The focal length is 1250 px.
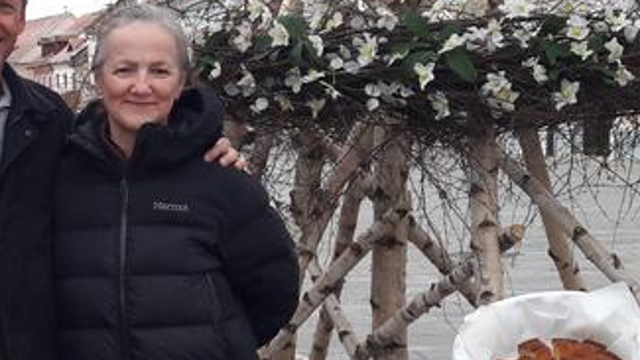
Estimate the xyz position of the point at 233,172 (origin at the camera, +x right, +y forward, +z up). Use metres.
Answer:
(-0.20, 2.81, 0.02)

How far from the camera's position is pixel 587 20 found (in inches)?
132

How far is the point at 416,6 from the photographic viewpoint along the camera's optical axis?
146 inches

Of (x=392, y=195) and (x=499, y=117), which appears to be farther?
(x=392, y=195)

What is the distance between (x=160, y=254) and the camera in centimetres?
266

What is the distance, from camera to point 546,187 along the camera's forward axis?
12.8 ft

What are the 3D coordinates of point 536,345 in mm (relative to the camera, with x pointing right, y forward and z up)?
(520, 3079, -402)

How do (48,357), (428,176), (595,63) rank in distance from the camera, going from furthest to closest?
(428,176)
(595,63)
(48,357)

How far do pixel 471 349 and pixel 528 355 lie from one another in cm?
14

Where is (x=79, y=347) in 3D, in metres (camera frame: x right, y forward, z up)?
(-0.52, 2.67, -0.36)

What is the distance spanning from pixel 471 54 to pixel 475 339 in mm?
750

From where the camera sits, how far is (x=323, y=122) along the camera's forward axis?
3.43m

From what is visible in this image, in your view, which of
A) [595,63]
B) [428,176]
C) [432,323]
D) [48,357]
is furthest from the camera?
[432,323]

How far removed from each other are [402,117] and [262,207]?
2.34 ft

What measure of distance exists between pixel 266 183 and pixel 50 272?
1811mm

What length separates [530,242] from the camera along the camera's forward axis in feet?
49.4

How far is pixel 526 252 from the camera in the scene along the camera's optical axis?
1384 centimetres

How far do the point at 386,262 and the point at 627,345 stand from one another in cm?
160

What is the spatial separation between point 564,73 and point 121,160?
1.25 meters

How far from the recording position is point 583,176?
421 centimetres

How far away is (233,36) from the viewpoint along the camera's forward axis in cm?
343

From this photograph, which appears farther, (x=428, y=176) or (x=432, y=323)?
(x=432, y=323)

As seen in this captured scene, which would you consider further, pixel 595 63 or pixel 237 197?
pixel 595 63
